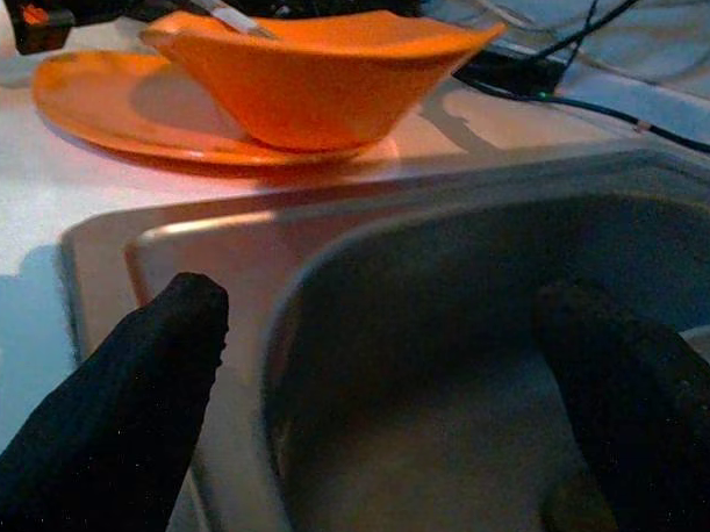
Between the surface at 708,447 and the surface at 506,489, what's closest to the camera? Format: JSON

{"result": "surface at 708,447"}

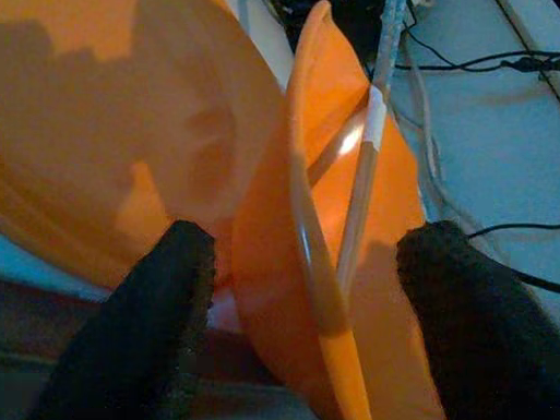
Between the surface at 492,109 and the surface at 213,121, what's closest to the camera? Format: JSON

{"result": "surface at 213,121"}

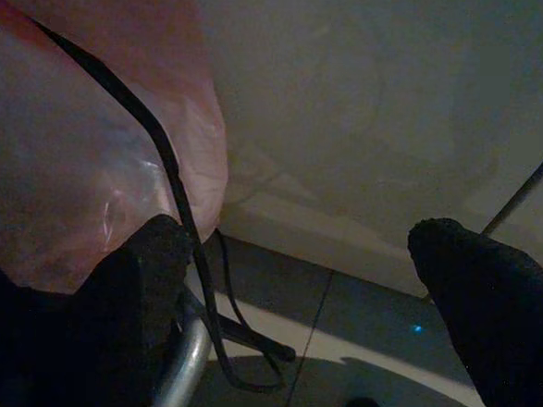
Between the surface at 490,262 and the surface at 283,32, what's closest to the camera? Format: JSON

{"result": "surface at 490,262"}

